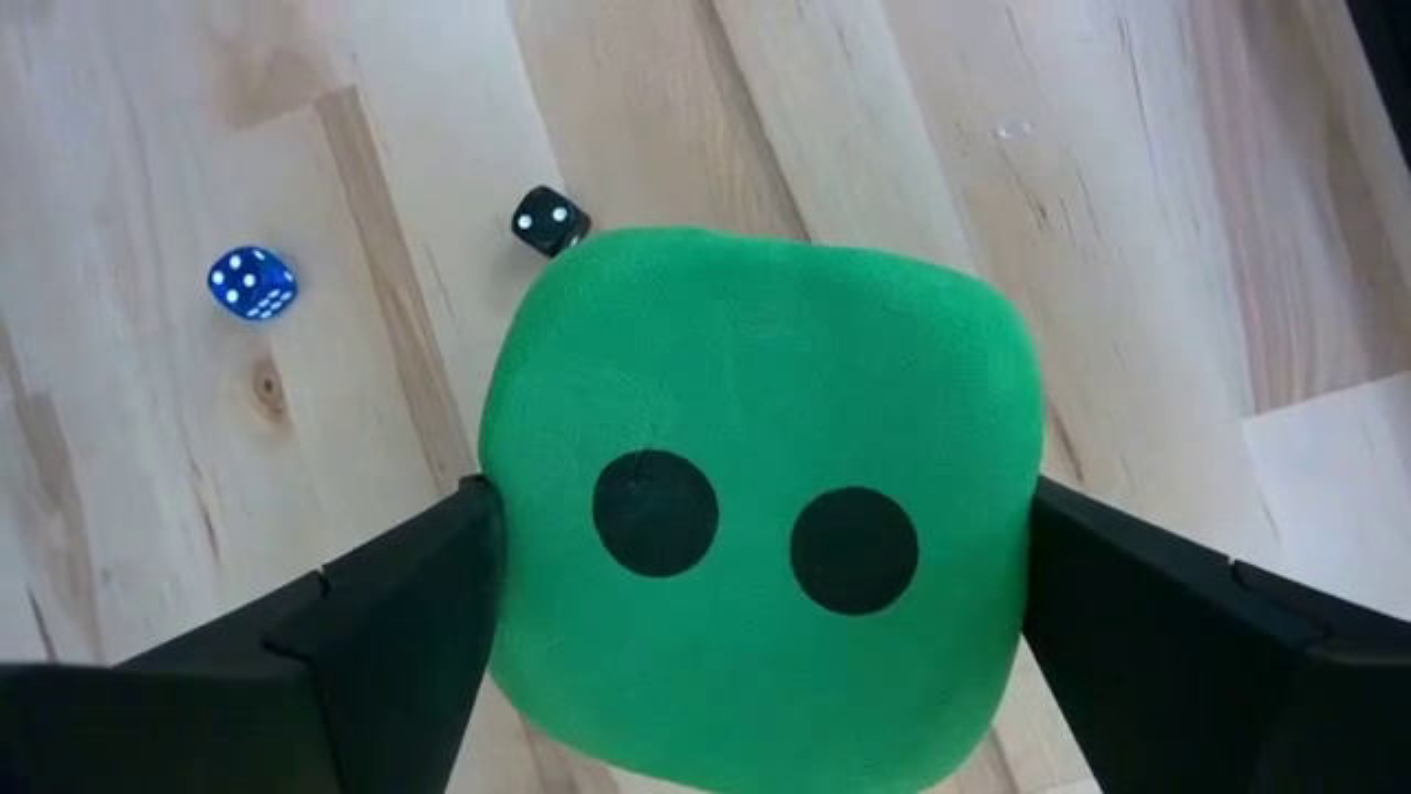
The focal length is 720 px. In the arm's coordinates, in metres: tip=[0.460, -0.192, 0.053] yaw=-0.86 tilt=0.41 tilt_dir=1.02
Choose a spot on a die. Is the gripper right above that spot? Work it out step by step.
Die: pixel (759, 508)
Where the gripper would land: (772, 517)
Gap right in the image ≈ -0.002 m
Gap up in the image ≈ 0.003 m
Image right, in the arm's axes = (cos(yaw), sin(yaw)) = (cos(-0.86), sin(-0.86)) = (0.652, -0.758)
Image up, in the arm's axes = (-sin(yaw), cos(yaw)) = (0.758, 0.652)
Move = gap right × image right + gap up × image up = -0.002 × (0.652, -0.758) + 0.003 × (0.758, 0.652) = (0.001, 0.003) m
Target = tip + move = (0.460, -0.192) + (0.001, 0.003) = (0.461, -0.189) m
Length of the move = √(0.001² + 0.003²) = 0.003 m
Lined up (within 0.02 m)? 0.003 < 0.02, so yes
